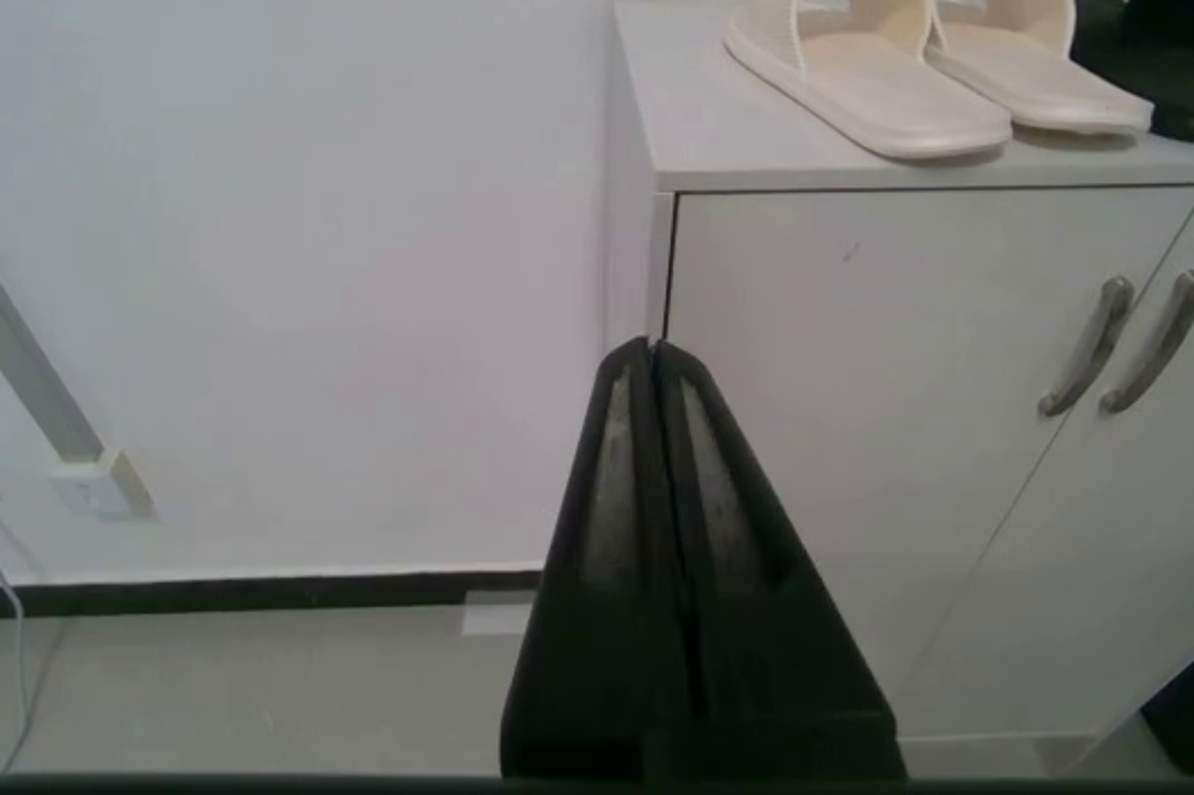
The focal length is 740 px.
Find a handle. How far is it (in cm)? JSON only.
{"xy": [1115, 306], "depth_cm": 41.1}
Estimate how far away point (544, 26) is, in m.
0.597
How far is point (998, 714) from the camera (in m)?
0.798
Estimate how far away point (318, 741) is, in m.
0.946
